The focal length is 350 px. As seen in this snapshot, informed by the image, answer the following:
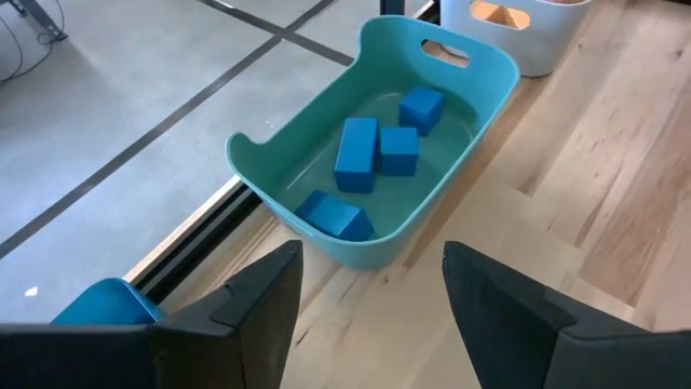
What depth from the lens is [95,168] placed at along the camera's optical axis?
1.525 meters

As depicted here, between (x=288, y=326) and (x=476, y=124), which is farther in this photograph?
(x=476, y=124)

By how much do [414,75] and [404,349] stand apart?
0.240 metres

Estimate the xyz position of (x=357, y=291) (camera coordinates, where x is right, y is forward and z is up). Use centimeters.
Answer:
(0.7, 25.8, -6.9)

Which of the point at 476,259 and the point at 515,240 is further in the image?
the point at 515,240

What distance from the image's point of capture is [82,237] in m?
1.340

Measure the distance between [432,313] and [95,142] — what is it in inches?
73.72

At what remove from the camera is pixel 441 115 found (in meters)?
0.329

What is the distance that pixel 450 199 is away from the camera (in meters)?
0.290

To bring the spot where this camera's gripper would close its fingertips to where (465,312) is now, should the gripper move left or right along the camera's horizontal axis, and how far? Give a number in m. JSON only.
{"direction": "right", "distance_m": 0.021}

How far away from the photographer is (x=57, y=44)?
212.1 centimetres

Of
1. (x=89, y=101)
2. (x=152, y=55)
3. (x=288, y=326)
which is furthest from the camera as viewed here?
(x=152, y=55)

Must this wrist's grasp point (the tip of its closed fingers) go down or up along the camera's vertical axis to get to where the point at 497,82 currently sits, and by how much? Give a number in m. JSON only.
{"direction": "up", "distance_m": 0.109}

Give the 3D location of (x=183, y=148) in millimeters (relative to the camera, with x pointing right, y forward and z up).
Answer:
(-720, 1521, 215)

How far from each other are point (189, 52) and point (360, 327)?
2083 millimetres

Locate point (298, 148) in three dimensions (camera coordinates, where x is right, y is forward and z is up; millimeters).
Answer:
(-43, 309, 43)

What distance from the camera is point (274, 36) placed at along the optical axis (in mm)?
1902

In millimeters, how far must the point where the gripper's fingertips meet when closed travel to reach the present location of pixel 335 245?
98

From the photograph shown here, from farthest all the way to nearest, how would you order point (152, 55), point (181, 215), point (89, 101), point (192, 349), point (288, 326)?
point (152, 55) → point (89, 101) → point (181, 215) → point (288, 326) → point (192, 349)

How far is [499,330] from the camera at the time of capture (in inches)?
3.02

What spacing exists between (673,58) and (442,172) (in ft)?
0.891

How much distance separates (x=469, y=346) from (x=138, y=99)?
6.694 feet

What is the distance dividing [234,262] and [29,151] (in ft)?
6.478

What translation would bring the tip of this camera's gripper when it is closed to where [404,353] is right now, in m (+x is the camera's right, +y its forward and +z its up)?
(0.027, 0.122, -0.084)

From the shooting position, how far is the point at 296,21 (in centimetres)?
195.8

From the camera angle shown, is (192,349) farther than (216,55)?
No

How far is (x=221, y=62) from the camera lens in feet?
5.984
